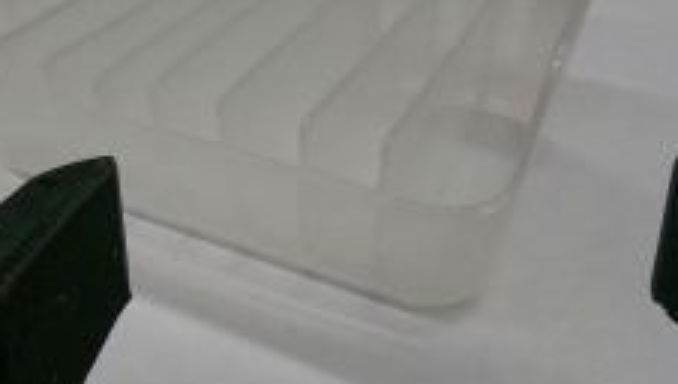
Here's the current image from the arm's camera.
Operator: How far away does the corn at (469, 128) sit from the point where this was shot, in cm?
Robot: Not in view
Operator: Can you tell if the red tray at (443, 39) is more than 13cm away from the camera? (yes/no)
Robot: No red tray in view
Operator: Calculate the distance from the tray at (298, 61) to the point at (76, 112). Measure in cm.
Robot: 7.9
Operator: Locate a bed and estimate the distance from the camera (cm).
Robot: Bed not found
